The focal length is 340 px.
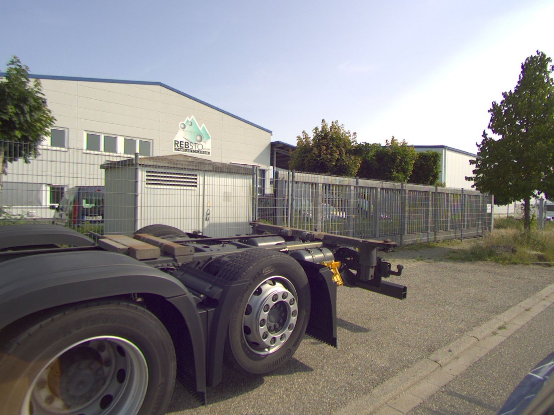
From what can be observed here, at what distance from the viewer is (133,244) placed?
330cm

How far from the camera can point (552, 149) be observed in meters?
10.00

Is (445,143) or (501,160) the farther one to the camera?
(445,143)

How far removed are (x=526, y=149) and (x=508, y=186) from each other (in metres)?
1.27

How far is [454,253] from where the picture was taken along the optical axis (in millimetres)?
10172

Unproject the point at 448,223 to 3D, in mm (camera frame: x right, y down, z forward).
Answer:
(6879, 638, 14132)

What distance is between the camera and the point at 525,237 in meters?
10.6

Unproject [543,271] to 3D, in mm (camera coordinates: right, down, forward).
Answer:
(6224, 1444, 8343)

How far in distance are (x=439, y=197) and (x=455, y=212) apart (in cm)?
217

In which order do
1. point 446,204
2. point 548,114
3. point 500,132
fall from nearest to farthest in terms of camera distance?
point 548,114 < point 500,132 < point 446,204

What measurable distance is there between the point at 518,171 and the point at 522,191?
0.69 meters

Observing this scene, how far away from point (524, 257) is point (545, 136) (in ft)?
12.4

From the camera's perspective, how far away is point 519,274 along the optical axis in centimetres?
768

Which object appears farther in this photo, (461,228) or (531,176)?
(461,228)

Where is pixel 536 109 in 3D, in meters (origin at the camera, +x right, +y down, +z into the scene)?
(7.52, -2.76, 10.29)

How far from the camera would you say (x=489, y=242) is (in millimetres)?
10930

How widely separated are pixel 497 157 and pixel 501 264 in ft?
12.8

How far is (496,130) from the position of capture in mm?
11266

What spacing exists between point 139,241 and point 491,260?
9.26 metres

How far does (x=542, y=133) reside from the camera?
1037 centimetres

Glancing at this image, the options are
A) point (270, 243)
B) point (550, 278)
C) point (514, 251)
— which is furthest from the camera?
point (514, 251)

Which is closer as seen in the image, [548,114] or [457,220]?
[548,114]

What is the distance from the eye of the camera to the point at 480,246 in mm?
10224
